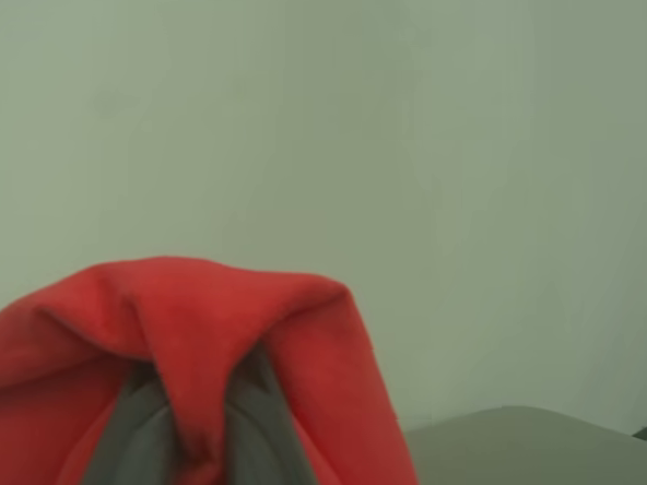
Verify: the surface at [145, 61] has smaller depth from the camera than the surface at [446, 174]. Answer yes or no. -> yes
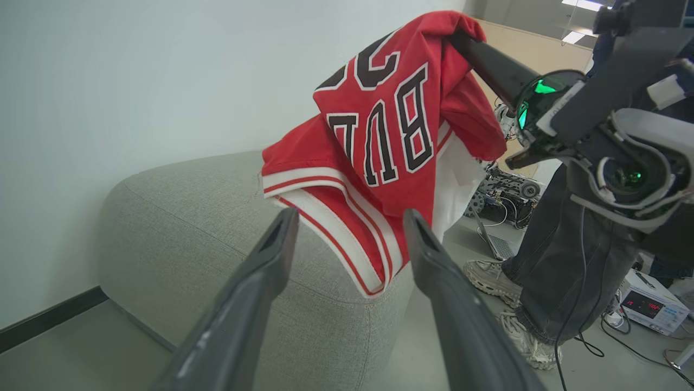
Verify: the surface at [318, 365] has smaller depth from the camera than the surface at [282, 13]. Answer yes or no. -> yes
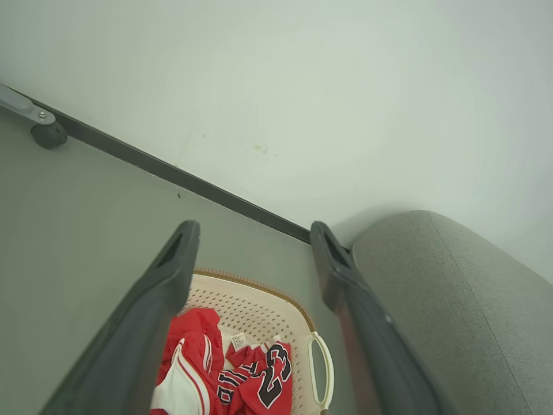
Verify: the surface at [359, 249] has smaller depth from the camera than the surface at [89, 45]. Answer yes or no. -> no
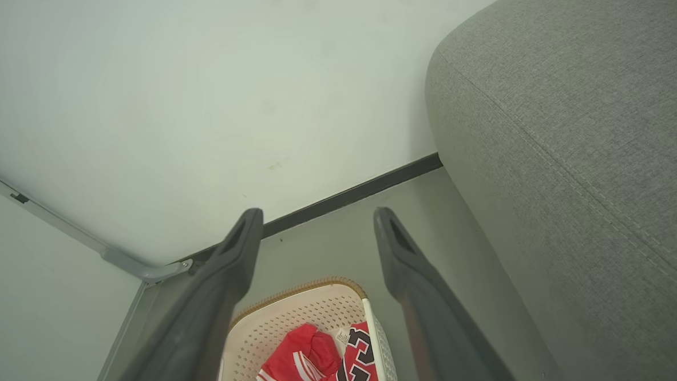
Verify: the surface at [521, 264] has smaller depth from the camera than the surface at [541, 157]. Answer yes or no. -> no
